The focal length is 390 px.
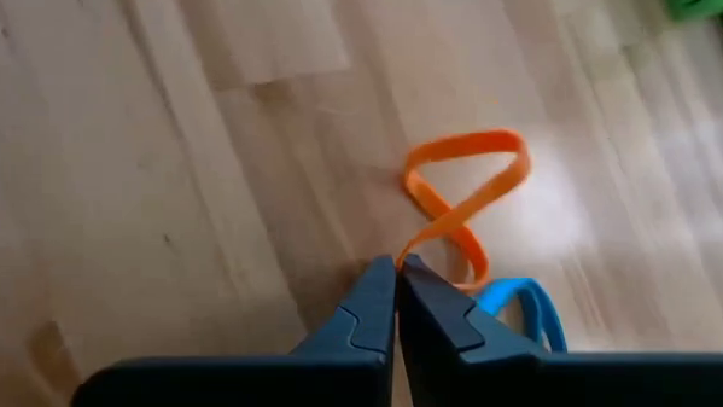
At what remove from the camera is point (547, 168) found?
0.497 ft

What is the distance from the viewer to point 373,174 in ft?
0.363

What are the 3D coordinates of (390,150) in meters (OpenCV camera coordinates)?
(0.008, -0.016, 0.115)

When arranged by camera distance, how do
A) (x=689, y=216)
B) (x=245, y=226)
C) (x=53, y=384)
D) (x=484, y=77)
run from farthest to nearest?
(x=689, y=216)
(x=484, y=77)
(x=245, y=226)
(x=53, y=384)

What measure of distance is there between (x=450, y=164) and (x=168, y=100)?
0.084 meters

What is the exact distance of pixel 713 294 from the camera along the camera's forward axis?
0.200 m

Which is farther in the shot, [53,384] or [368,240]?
[368,240]

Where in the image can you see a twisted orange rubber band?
(462, 195)

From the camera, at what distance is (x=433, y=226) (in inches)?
4.57

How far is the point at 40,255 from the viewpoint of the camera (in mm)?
70

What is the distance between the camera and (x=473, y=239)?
0.123m

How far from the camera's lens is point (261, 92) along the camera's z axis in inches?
3.89

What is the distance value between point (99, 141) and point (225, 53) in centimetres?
3.6

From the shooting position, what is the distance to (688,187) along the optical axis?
21.1 centimetres

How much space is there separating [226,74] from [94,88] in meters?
0.028

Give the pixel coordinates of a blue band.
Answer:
(525, 313)

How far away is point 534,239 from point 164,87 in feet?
0.404

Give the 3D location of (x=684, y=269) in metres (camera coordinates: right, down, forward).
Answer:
(0.158, 0.032, 0.190)

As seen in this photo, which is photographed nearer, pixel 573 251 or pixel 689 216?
pixel 573 251
